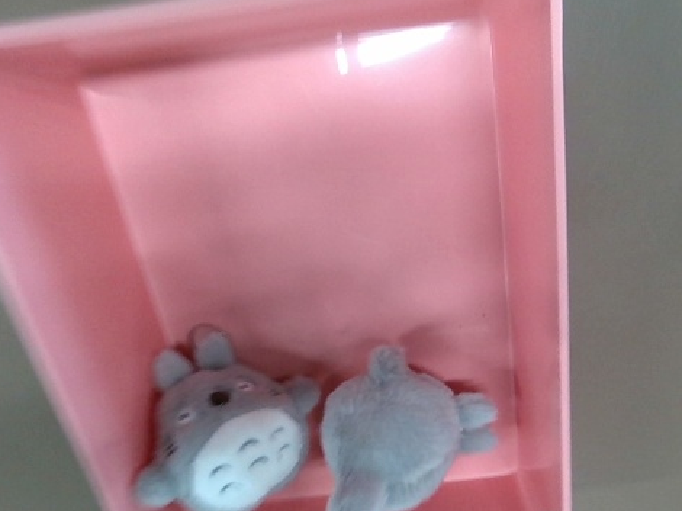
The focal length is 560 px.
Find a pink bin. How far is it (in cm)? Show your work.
Pixel: (543, 232)
Edges: (21, 333), (566, 274)
Size in pixels = √((566 − 21)² + (333 − 274)²) = 548 px
Physical size ≈ 24.6 cm
Distance = focal length × physical size ÷ size in pixels = 560 × 24.6 ÷ 548 = 25.1 cm
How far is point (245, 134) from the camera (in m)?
0.31
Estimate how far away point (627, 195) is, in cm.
32.5
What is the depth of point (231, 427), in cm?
31.7
